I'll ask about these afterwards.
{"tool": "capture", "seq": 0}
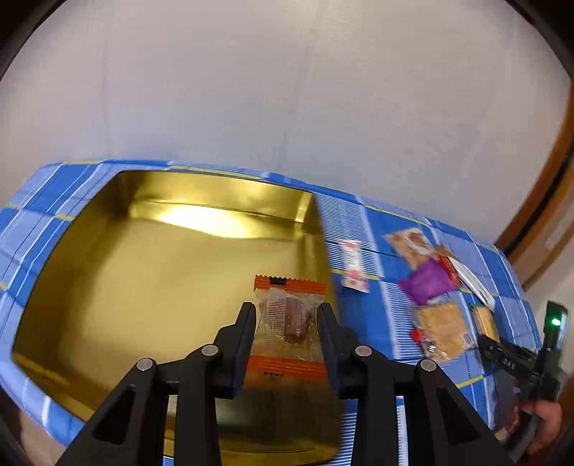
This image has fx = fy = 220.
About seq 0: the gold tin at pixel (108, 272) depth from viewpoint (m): 0.184
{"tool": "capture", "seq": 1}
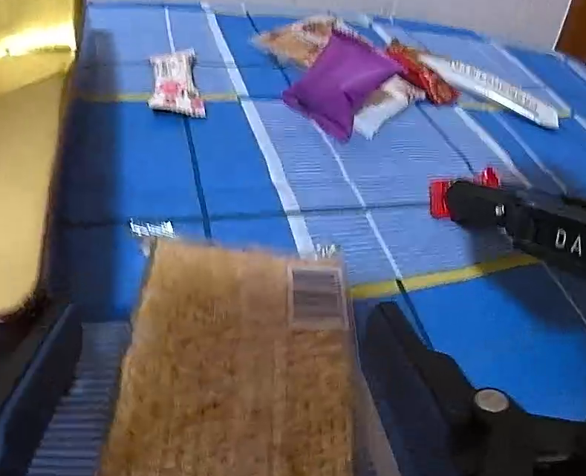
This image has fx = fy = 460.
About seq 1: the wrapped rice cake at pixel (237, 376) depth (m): 0.110
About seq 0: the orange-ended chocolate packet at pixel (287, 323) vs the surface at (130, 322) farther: surface at (130, 322)
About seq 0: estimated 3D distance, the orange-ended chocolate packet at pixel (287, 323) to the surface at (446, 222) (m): 0.567
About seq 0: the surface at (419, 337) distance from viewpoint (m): 0.204
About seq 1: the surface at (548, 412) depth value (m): 0.161
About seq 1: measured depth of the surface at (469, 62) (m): 0.421
